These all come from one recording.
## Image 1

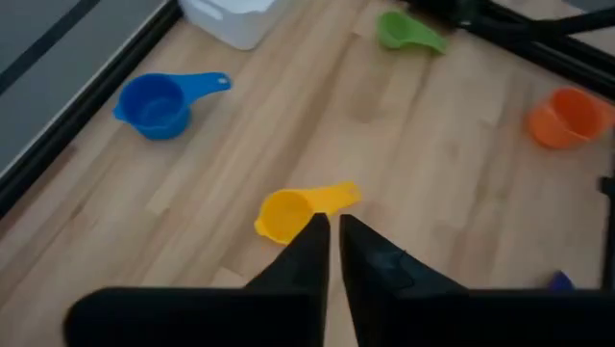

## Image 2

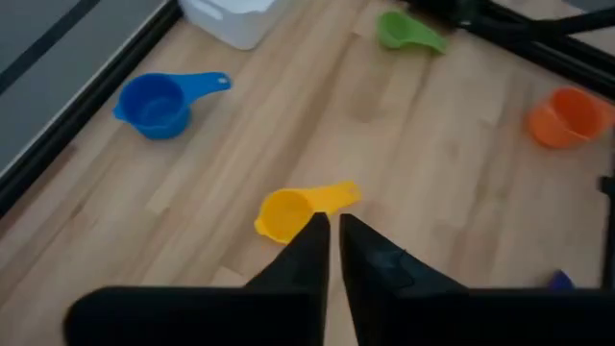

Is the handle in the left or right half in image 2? Left
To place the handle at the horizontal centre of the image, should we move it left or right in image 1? Right
